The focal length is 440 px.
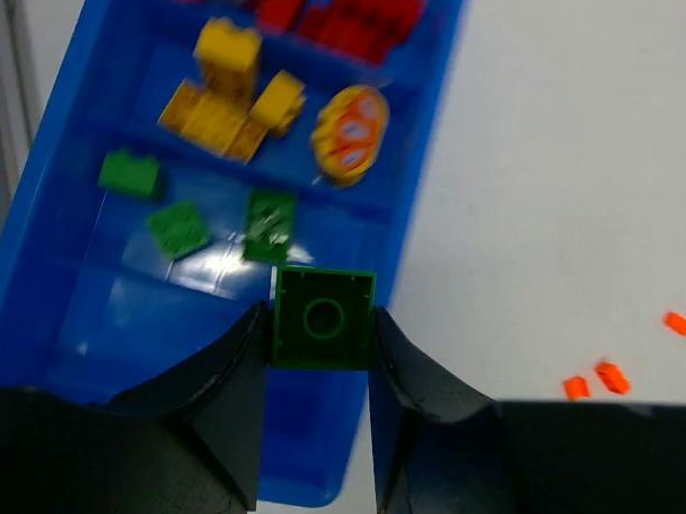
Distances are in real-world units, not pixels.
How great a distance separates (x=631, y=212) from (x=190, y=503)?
0.419 meters

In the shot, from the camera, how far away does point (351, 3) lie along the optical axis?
0.310 m

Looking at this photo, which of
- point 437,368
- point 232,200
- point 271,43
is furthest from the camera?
point 232,200

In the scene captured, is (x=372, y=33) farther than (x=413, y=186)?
Yes

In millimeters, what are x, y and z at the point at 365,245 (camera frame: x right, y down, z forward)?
(15, -8, 310)

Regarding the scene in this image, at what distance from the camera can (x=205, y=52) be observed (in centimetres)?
25.2

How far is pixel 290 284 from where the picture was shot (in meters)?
0.135

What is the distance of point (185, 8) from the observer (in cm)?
26.8

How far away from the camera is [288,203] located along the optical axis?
0.296m

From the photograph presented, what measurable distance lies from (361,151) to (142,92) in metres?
0.156

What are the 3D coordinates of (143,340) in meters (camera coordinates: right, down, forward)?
(-0.134, 0.057, 0.295)

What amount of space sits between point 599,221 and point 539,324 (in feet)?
0.339

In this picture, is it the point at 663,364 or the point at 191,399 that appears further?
the point at 663,364

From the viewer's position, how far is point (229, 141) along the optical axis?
29.2 cm

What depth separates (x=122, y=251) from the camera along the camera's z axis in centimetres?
29.3

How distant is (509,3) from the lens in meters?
0.368

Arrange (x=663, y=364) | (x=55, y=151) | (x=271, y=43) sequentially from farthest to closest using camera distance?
(x=663, y=364) > (x=271, y=43) > (x=55, y=151)

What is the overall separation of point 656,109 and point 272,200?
0.350 meters

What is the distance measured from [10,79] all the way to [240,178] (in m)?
0.177

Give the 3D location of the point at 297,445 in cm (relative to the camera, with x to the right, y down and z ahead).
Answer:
(-3.0, 12.5, 28.9)

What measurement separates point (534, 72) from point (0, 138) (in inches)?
16.15

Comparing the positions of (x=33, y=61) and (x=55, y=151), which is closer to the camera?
(x=55, y=151)

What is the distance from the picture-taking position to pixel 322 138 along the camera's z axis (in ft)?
0.961
